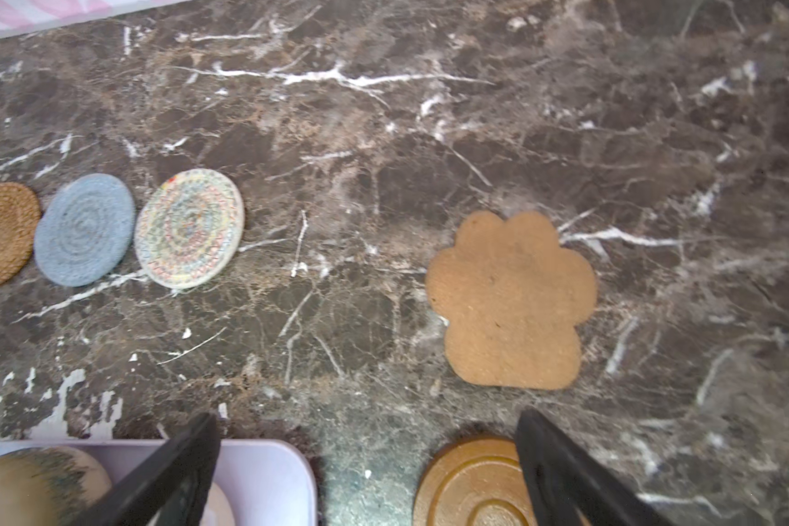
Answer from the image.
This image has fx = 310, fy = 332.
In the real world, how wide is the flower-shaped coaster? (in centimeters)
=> roughly 11.8 centimeters
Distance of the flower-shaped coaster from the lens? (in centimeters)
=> roughly 22.4 centimeters
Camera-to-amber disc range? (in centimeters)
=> roughly 20.1 centimeters
